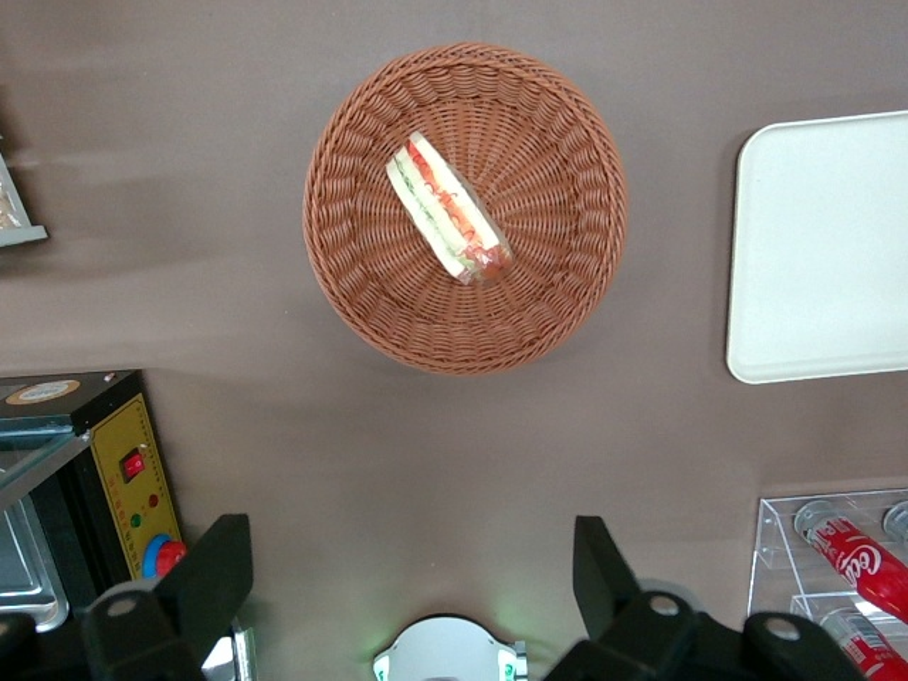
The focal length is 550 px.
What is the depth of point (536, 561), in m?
0.681
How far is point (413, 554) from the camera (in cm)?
67.6
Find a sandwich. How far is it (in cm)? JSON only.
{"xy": [447, 206], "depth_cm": 45.1}
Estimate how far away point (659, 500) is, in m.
0.654
